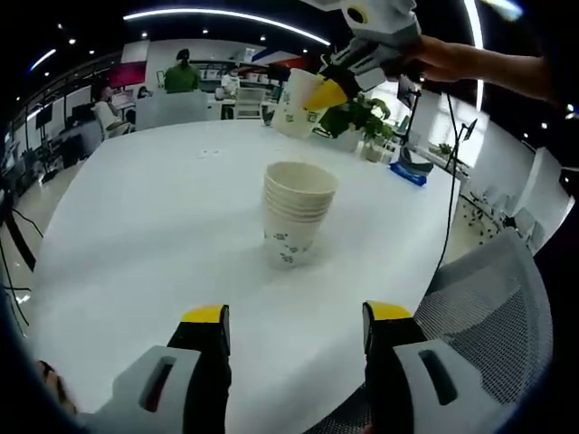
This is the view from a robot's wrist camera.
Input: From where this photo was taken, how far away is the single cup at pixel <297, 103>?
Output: It's 0.20 meters away.
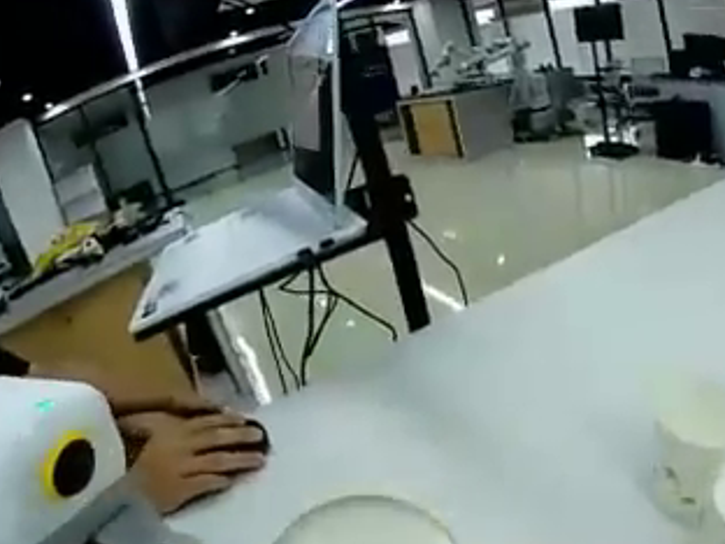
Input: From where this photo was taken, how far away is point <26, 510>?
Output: It's 0.12 meters away.
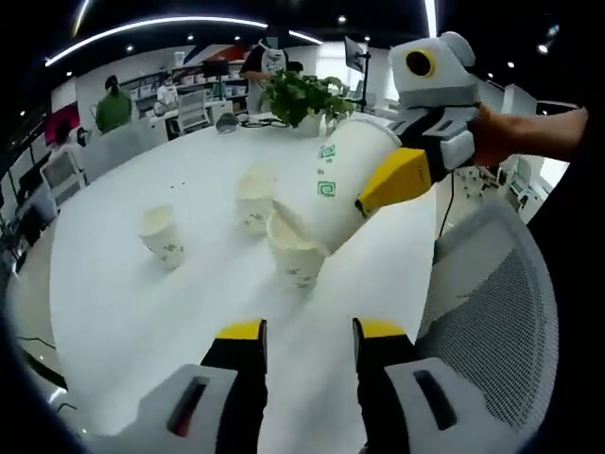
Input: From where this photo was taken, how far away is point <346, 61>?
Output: It's 1.46 meters away.
